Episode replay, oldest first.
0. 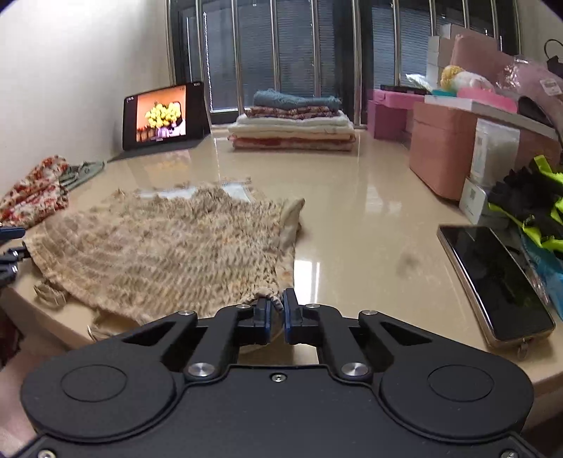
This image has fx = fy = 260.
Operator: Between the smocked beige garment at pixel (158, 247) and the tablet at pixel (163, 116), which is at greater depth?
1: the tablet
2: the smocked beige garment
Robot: 1: the tablet
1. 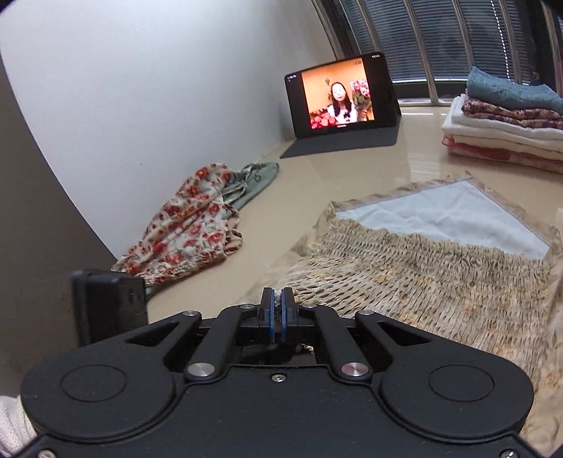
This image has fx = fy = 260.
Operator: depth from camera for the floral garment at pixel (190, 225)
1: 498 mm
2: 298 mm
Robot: 1: 498 mm
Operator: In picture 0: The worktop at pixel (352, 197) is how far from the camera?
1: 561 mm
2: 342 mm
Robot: 2: 342 mm
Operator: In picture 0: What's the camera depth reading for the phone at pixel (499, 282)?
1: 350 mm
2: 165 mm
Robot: 2: 165 mm
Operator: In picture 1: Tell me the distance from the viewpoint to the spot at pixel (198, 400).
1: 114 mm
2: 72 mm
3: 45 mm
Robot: 3: 45 mm
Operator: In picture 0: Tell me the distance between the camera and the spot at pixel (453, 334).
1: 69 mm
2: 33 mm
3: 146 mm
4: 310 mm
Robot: 3: 146 mm
